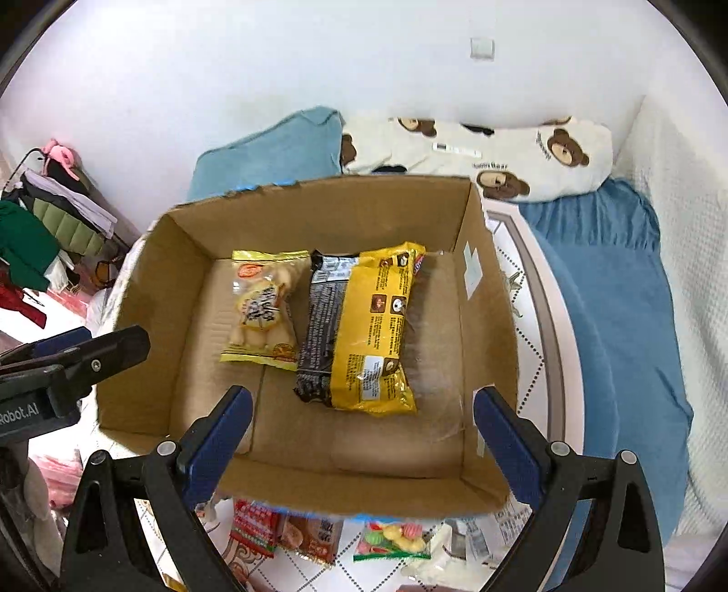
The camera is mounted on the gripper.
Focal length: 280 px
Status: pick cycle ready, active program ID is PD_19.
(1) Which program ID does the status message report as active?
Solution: The active program ID is PD_19.
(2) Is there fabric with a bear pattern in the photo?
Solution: Yes, there is pale fabric with brown bear faces on it near the wall.
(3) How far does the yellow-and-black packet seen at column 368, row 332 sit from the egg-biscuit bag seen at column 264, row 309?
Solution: ~10.4 cm.
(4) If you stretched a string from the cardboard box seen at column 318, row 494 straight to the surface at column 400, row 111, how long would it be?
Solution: ~107.1 cm.
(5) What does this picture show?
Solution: A gripper is held over an open cardboard box with snack packets inside, on a patterned surface with more packets in front and blue bedding behind.
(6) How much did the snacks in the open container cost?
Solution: I can't tell the price of the snacks from the photo.
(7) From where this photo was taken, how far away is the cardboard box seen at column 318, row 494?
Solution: ~15.6 cm.
